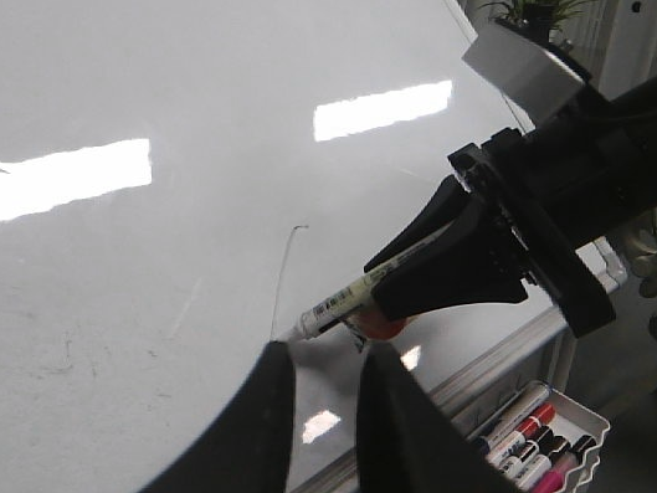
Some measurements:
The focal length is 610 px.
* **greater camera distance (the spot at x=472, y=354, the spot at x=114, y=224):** The spot at x=472, y=354
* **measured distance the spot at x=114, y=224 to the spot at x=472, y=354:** 10 in
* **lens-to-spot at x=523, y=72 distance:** 10 in
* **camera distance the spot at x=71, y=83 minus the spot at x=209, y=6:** -3 in
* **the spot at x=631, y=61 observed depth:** 22 in
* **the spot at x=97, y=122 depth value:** 13 in
